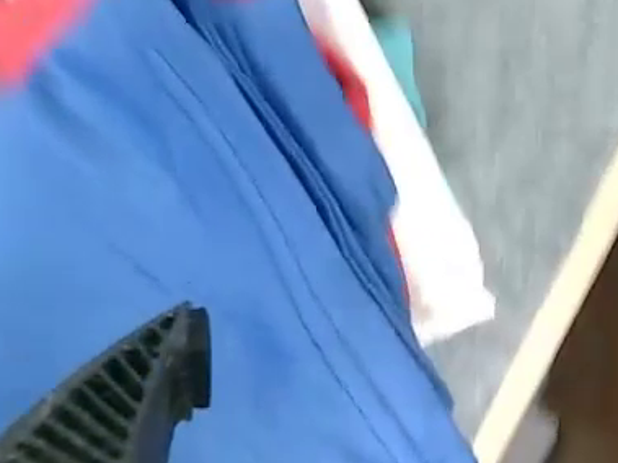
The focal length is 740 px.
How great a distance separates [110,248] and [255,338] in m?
0.052

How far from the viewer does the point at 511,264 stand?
27.4 centimetres

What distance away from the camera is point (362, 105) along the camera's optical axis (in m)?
0.239

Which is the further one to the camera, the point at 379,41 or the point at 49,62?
the point at 379,41

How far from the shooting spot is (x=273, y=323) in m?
0.220

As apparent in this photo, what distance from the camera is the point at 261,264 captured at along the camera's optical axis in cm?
21.8

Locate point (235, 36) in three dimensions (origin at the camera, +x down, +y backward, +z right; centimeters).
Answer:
(-5.8, -22.0, -2.2)

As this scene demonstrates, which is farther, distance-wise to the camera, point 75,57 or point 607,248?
point 607,248

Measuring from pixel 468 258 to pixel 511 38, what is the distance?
78 mm

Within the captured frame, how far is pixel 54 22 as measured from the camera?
21.8cm

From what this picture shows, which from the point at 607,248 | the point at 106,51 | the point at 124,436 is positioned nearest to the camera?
the point at 124,436

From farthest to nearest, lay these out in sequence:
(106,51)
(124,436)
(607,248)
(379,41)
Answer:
(607,248) → (379,41) → (106,51) → (124,436)

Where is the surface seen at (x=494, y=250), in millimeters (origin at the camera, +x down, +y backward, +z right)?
(7, -273, 66)

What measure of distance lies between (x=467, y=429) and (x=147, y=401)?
200 mm

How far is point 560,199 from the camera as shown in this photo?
0.892ft

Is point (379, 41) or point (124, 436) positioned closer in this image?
point (124, 436)

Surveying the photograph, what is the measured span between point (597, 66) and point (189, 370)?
0.666 ft

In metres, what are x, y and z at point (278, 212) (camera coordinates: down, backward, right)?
(-0.005, -0.214, -0.009)

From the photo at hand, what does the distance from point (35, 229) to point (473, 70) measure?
0.158 m

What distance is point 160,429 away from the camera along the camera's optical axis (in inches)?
4.31

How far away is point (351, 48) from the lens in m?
0.239

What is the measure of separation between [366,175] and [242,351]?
0.213ft

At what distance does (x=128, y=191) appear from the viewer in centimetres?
21.9
